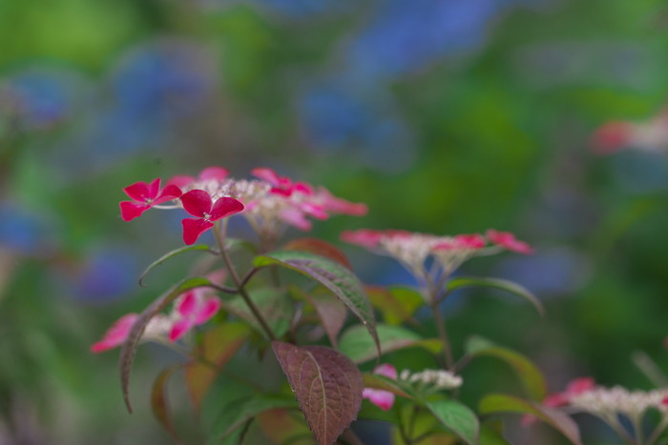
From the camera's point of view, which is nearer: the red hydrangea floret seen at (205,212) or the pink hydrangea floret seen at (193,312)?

red hydrangea floret

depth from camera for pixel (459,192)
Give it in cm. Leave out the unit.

133.3

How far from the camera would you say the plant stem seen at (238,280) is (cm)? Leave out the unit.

47.4

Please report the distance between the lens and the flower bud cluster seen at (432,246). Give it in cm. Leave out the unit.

51.6

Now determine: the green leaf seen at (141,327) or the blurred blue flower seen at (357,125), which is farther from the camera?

blurred blue flower

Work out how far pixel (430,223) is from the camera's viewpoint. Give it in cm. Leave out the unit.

131.1

